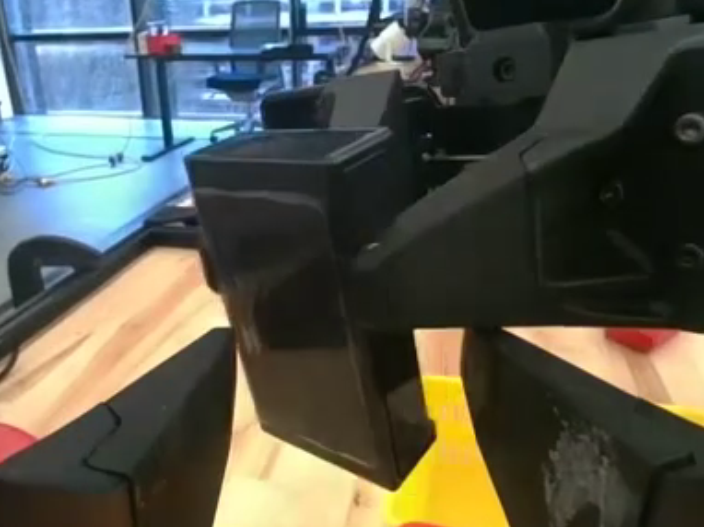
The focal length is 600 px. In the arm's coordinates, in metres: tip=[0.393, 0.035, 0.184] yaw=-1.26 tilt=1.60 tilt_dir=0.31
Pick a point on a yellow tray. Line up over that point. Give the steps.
Yellow tray: pixel (448, 500)
Going straight down, the gripper lands at: (357, 345)
Offset right in the image ≈ 0.066 m
Offset up in the image ≈ 0.164 m, ignoring height (the point only appears below the landing spot because of the viewpoint)
Image right, in the arm's axes = (cos(yaw), sin(yaw)) = (cos(-1.26), sin(-1.26)) = (0.306, -0.952)
Image up, in the arm's axes = (-sin(yaw), cos(yaw)) = (0.952, 0.306)
Move = offset right × image right + offset up × image up = 0.066 × (0.306, -0.952) + 0.164 × (0.952, 0.306) = (0.176, -0.013) m
Target = tip + move = (0.393, 0.035) + (0.176, -0.013) = (0.569, 0.022) m
Length of the move = √(0.176² + (-0.013)²) = 0.176 m
Lined up already (within 0.02 m)? 0.176 ≥ 0.02, so no
